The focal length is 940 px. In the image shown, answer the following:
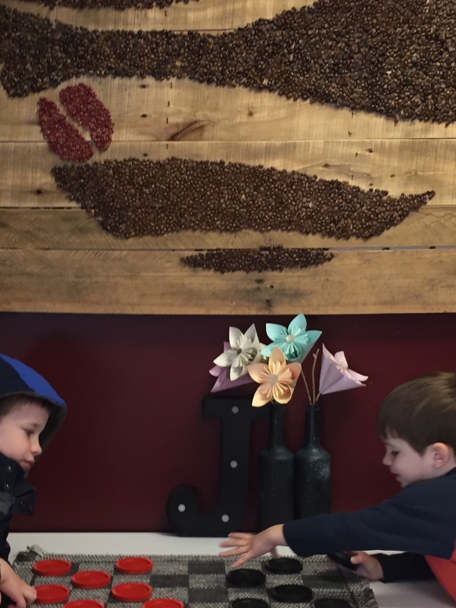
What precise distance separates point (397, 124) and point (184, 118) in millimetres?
396

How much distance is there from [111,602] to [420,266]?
854 mm

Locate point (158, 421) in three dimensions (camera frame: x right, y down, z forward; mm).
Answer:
(-138, 232, 1842)

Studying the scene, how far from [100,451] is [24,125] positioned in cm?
65

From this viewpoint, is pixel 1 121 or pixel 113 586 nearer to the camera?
pixel 113 586

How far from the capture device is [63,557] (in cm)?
152

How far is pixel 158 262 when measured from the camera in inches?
69.6

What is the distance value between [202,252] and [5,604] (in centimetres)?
75

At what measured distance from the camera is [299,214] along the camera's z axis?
1.76 metres

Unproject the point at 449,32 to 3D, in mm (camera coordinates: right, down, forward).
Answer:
(406, -499, 1745)

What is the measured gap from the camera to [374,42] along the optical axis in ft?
5.73

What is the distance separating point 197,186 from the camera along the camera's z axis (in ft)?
5.77

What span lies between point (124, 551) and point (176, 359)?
0.40 metres

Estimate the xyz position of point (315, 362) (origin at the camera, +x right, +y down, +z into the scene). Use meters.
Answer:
(0.17, 0.11, 1.83)

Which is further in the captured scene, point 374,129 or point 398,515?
point 374,129

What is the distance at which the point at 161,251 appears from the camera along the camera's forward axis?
1.77 meters

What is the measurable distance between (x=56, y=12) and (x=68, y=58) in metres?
0.09

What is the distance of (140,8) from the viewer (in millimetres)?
1743

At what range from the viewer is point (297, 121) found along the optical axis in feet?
5.77

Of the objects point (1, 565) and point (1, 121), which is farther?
point (1, 121)

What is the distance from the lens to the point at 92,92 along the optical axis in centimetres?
175
